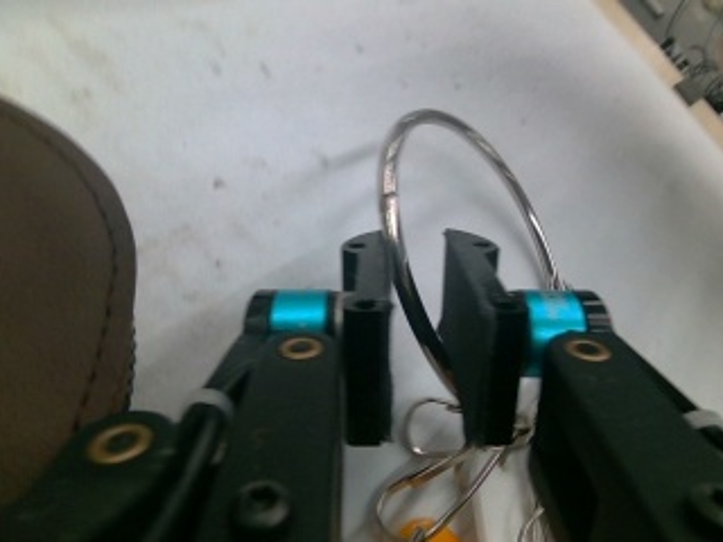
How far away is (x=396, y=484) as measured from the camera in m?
0.107

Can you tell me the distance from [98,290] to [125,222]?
12mm

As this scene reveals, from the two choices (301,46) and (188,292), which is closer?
(188,292)

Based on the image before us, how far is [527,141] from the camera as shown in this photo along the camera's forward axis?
0.638 ft

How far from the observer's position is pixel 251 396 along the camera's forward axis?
0.203ft

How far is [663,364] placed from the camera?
17.3cm

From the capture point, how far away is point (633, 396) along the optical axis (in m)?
0.060

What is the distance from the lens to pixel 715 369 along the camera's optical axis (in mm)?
188

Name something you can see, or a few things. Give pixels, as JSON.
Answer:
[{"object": "large metal key ring", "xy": [394, 170]}]

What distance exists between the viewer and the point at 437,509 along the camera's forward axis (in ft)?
0.357

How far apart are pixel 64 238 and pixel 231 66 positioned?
0.275ft

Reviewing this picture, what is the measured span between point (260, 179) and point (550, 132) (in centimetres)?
13.8

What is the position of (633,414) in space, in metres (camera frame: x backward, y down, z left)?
(-0.057, 0.017, -0.033)

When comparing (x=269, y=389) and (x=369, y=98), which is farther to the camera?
(x=369, y=98)

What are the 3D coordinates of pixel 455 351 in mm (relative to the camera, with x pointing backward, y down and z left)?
(-96, 16, -18)

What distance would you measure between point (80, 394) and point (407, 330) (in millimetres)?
75

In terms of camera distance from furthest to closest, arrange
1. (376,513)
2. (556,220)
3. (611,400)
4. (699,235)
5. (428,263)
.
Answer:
(699,235), (556,220), (428,263), (376,513), (611,400)

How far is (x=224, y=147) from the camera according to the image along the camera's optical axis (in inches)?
4.92
